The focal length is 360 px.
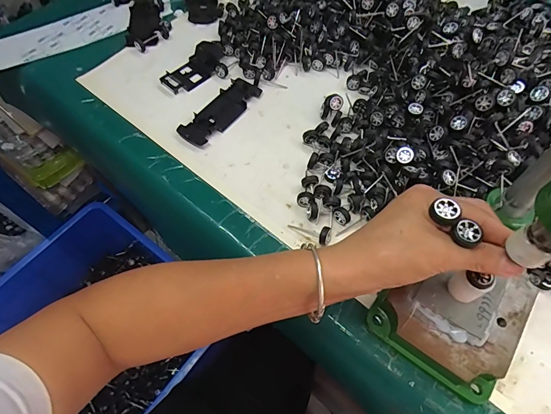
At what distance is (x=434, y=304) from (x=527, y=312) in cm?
8.5

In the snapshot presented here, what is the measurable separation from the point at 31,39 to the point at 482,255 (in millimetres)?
693

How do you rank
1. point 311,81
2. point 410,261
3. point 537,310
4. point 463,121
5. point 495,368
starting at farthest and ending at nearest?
point 311,81
point 463,121
point 537,310
point 495,368
point 410,261

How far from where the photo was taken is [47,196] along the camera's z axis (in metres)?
0.865

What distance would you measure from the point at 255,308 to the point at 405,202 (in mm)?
136

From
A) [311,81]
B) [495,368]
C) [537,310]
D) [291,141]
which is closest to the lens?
[495,368]

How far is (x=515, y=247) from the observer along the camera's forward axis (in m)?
0.233

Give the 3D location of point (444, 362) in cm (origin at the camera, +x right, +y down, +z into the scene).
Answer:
(14.1, 13.0, 29.9)

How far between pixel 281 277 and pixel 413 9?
430 millimetres

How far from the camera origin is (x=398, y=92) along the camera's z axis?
458mm

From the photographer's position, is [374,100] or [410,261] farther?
[374,100]

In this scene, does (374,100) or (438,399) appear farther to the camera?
(374,100)

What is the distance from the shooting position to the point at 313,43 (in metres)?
0.504

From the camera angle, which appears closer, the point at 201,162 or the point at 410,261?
the point at 410,261

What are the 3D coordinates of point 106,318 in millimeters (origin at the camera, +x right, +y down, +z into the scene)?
(-125, 82, 264)

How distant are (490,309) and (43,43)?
2.241ft

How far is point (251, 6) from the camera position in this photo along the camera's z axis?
1.895ft

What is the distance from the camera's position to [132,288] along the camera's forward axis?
0.276m

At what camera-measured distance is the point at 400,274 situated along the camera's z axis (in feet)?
0.802

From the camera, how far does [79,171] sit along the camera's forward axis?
34.16 inches

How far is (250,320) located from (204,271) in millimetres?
52

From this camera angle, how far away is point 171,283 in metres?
0.275

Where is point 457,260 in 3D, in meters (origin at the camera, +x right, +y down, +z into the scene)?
(0.122, 0.036, 0.241)
